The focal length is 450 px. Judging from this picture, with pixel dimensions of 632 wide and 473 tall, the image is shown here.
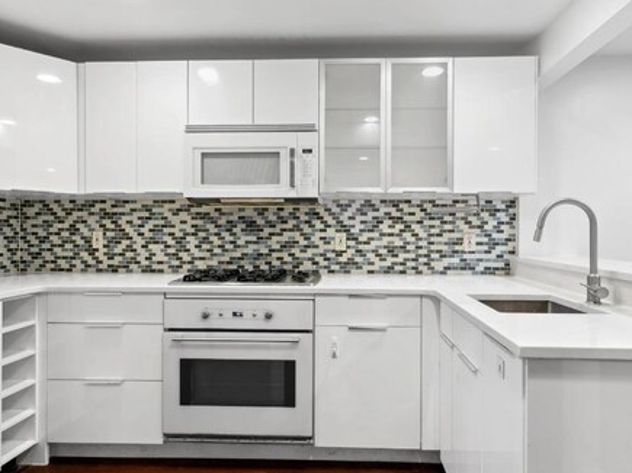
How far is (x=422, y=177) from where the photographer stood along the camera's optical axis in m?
2.56

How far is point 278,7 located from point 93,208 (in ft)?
5.68

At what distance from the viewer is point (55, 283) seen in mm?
2423

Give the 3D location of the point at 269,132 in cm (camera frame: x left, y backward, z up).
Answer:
(26, -254, 58)

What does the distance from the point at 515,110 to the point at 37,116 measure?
2.61 metres

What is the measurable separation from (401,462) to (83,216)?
2.42m

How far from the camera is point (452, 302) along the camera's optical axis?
180 cm

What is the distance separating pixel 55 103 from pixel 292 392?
6.68 ft

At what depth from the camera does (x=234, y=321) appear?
2.31 meters

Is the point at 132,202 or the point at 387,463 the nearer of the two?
the point at 387,463

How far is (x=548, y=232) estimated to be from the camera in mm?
2823

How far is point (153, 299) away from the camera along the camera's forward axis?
2.36 meters

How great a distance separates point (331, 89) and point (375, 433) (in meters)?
1.87

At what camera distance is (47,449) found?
2387 mm

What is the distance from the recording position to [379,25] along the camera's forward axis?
242cm

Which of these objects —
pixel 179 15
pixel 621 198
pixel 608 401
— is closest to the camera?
pixel 608 401

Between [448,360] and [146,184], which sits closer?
[448,360]

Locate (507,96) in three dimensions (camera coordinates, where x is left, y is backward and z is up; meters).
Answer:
(-1.08, -2.49, 0.79)

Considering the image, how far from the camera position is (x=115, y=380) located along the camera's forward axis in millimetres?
2356

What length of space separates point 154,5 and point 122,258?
154 cm

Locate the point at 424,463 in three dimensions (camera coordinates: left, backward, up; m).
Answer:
(-0.56, -2.31, -1.17)

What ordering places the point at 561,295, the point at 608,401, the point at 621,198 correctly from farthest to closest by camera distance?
the point at 621,198 → the point at 561,295 → the point at 608,401

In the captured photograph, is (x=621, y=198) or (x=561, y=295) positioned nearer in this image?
(x=561, y=295)
